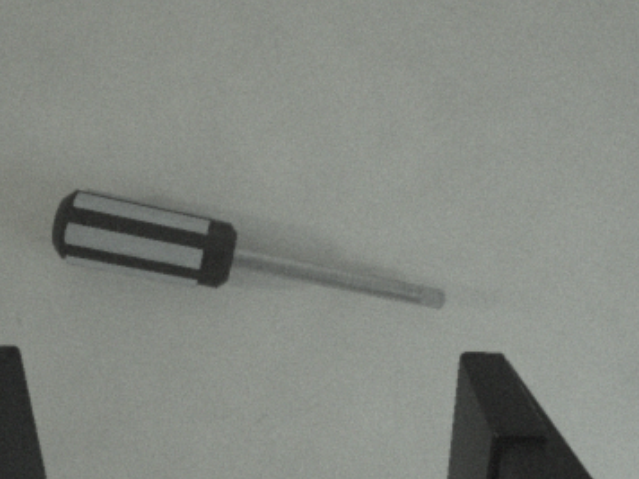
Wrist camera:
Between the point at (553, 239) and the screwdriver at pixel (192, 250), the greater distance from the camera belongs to the point at (553, 239).
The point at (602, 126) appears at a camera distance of 0.253 m.
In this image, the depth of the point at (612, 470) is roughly 0.225 m.
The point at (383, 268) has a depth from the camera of 0.218 m.
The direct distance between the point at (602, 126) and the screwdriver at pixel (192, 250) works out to 0.197 m.
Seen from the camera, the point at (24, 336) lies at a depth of 0.186 m.
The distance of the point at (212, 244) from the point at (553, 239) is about 0.150 m.
